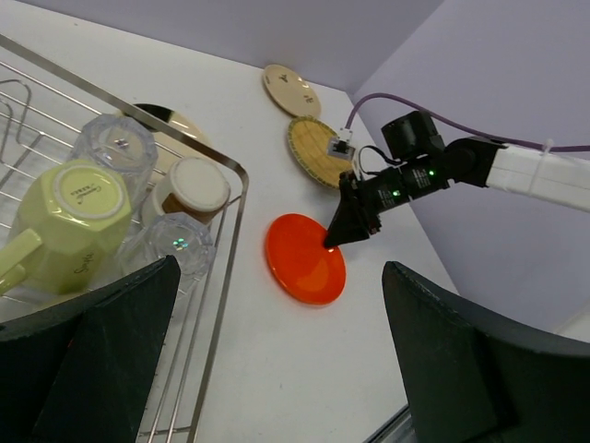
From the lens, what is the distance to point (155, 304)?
0.125 m

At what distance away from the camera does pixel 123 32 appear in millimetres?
573

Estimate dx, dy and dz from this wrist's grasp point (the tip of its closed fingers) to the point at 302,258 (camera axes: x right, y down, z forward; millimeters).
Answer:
(20, 36, 410)

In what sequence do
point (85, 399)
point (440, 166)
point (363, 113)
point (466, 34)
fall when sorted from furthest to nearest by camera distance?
point (363, 113) > point (466, 34) > point (440, 166) > point (85, 399)

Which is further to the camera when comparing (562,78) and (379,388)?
(562,78)

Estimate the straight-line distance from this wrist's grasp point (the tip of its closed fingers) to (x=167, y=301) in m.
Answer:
0.046

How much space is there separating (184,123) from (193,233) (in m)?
0.268

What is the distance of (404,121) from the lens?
1.670 feet

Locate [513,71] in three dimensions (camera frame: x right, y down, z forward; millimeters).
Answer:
(457, -316, 739)

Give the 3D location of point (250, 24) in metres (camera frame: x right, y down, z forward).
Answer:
(-0.081, -0.373, 0.671)

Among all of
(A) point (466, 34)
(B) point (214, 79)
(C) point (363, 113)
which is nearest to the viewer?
(B) point (214, 79)

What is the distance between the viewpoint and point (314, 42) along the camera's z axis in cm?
77.9

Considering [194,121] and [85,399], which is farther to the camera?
[194,121]

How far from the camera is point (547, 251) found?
0.728 meters

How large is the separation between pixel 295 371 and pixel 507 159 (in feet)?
1.238

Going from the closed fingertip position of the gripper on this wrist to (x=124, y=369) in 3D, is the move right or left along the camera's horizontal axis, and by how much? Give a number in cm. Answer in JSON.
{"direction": "left", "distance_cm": 4.3}

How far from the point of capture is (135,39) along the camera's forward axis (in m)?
0.583

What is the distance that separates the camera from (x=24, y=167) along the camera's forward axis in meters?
0.382

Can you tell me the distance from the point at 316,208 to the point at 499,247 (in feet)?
1.453

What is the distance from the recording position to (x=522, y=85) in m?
0.731

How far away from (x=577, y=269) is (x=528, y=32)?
478 millimetres

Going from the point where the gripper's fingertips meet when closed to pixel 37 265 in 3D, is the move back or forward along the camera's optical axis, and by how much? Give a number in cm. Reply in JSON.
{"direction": "forward", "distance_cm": 12.7}

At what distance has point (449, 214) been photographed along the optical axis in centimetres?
86.1

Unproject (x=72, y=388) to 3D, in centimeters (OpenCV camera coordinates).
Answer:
(-4.9, 3.6, 7.9)

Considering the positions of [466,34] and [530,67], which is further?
[466,34]

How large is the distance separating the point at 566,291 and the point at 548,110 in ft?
1.183

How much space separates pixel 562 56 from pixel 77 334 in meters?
0.892
